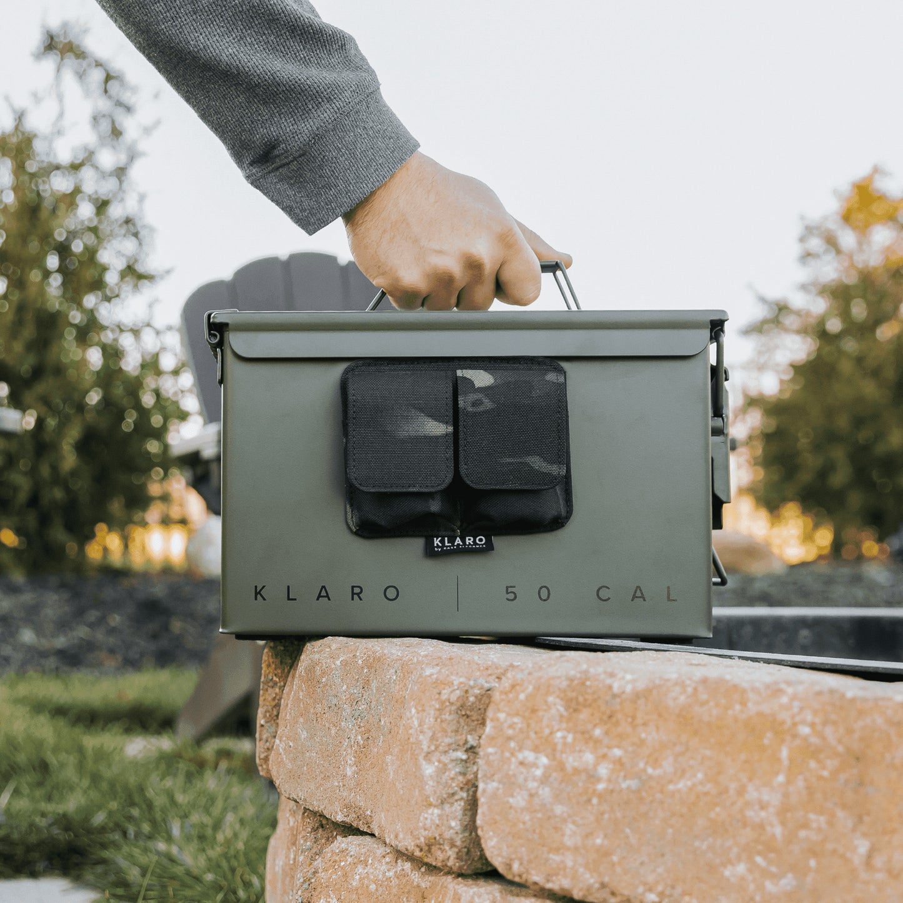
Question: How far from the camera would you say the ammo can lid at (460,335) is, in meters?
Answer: 0.795 m.

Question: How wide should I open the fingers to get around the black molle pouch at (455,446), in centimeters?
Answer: 12.7 cm.

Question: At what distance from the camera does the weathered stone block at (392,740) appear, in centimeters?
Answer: 70.3 cm.

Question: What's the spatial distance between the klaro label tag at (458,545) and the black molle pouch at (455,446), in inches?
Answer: 2.3 in.

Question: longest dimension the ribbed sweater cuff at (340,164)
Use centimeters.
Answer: 8.4 cm.

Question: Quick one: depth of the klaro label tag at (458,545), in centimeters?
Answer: 79.3 cm.

